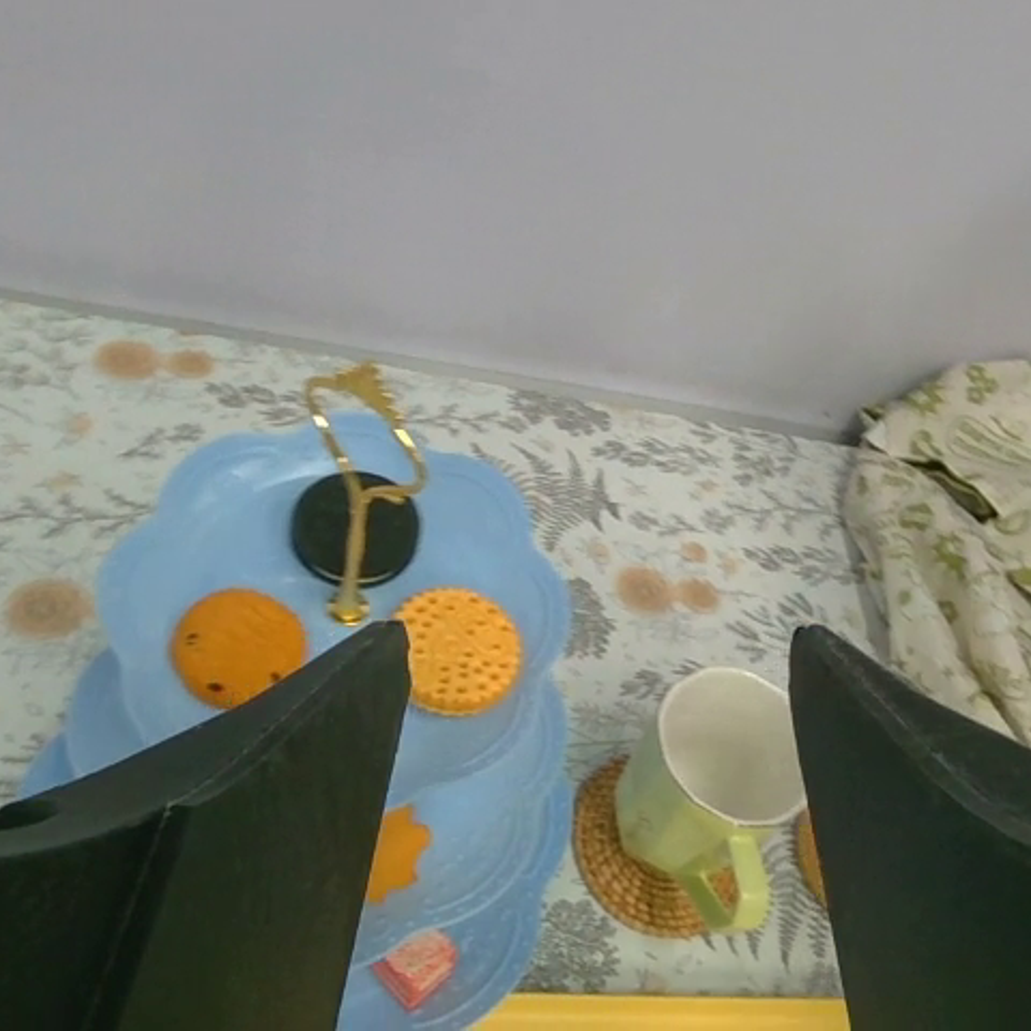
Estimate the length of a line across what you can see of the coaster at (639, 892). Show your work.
Real size ≈ 9.2 cm
Opposite edges: (586, 780), (659, 935)
Apparent size = √((659 - 586)² + (935 - 780)²) = 171 px
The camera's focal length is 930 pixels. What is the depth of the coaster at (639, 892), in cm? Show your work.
Distance from the camera = focal length · real size / apparent size = 930 · 9.2 / 171 = 50.0 cm
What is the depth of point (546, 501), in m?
0.66
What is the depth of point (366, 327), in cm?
69.9
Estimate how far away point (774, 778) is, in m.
0.47
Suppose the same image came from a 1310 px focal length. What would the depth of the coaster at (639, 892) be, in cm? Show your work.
Distance from the camera = focal length · real size / apparent size = 1310 · 9.2 / 171 = 70.5 cm
